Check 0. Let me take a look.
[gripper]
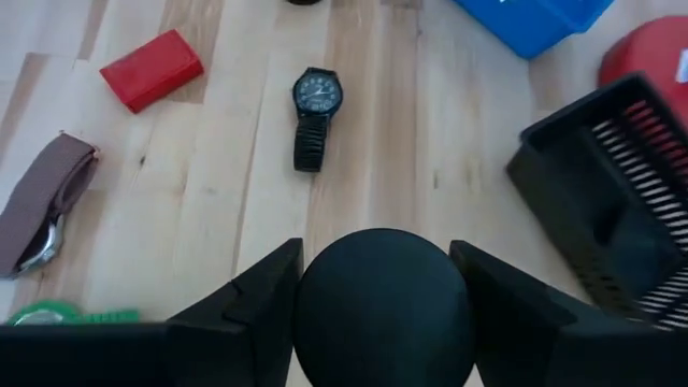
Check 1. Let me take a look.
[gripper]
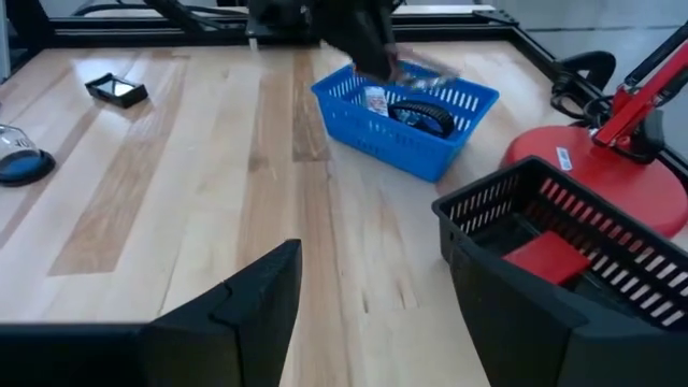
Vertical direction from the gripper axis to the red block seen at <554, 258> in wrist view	down
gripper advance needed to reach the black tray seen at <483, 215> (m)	0.16
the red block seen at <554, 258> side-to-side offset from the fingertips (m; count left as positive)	-0.14
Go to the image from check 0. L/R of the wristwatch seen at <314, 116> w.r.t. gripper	left
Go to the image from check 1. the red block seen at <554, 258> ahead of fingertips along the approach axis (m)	0.12
